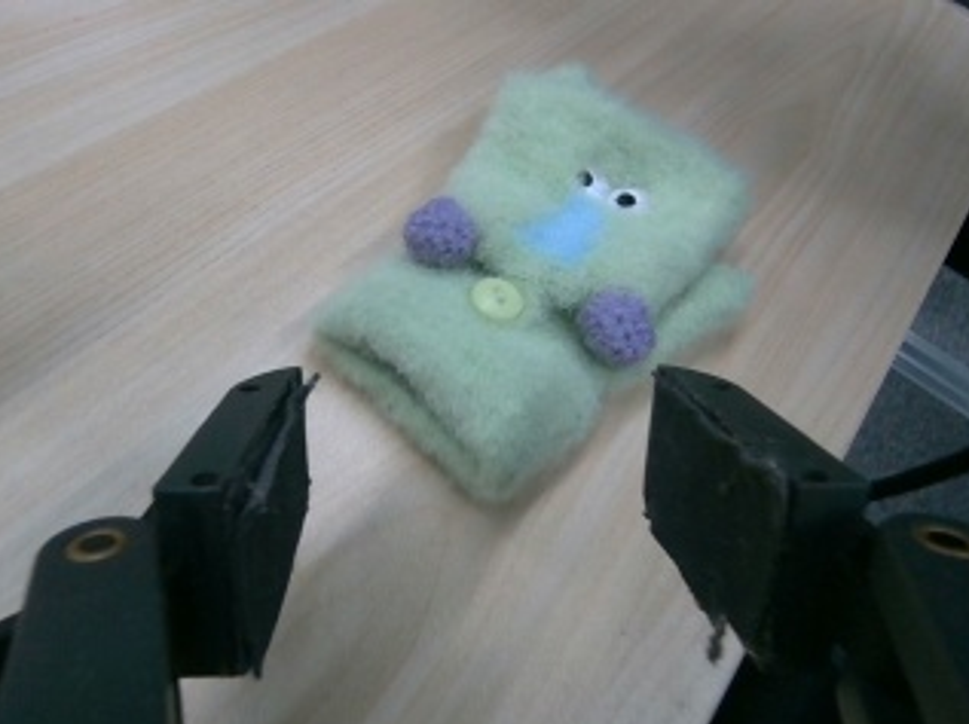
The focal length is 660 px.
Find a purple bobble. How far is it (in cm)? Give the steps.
Pixel: (438, 224)
Edges: (415, 210), (467, 262)
Apparent span = √((467 − 415)² + (262 − 210)²) = 74 px
Actual span ≈ 1.6 cm
Distance = focal length × actual span ÷ apparent span = 660 × 1.6 ÷ 74 = 14.3 cm
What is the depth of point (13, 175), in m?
0.158
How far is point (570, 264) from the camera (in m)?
0.144
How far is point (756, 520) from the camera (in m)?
0.073
